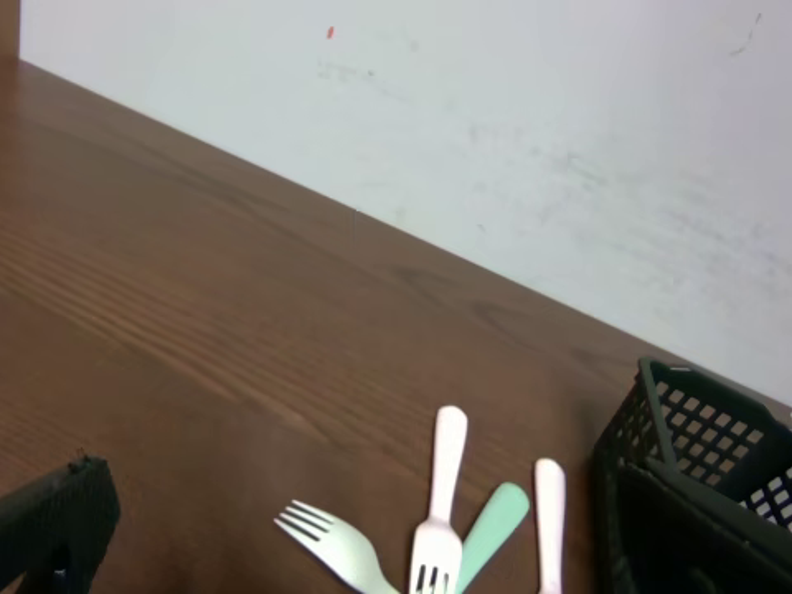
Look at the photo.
How far does the TCP still need to travel forward to reach the level of the black basket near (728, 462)? Report lengths in cm. Leave out the unit.
22.3
How much farther forward along the gripper's axis is the white fork near (439, 545) than the fingertips? Report lengths in cm. Leave out the unit.
13.8
To aim straight at the white fork near (439, 545), how far up or down in the gripper's frame should the gripper travel? Report lengths in cm.
18.5 down
How much left-right adjustment before the fingers are lined up with the black basket? Report lengths in cm.
26.6 to the right
sideways offset the white fork near (439, 545) vs gripper
Report lengths in cm.
4.5 to the right
